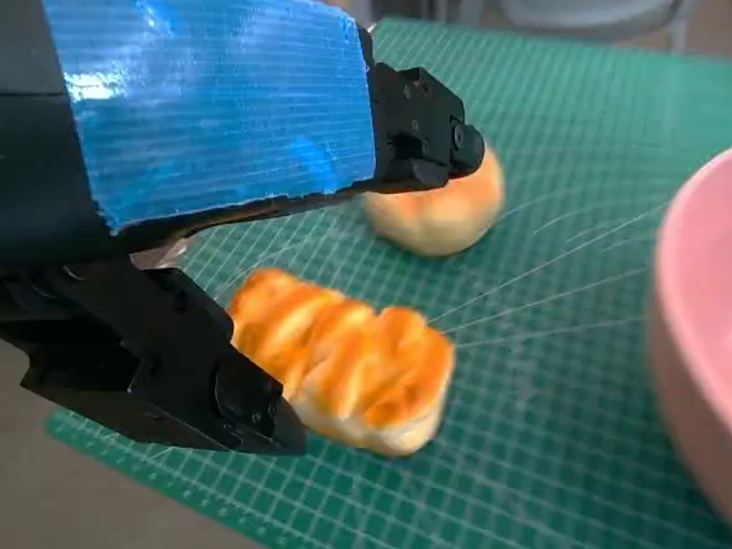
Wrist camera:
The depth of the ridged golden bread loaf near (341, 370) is 7.5in.
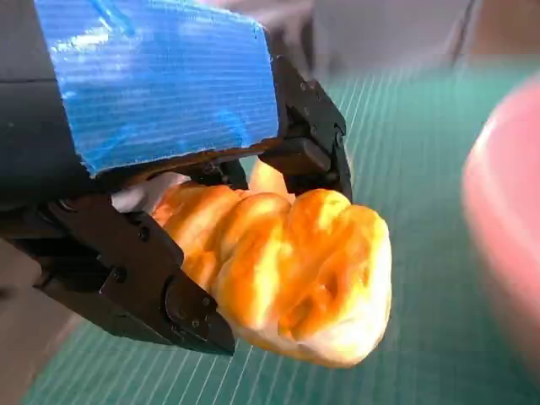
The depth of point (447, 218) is 9.2in.
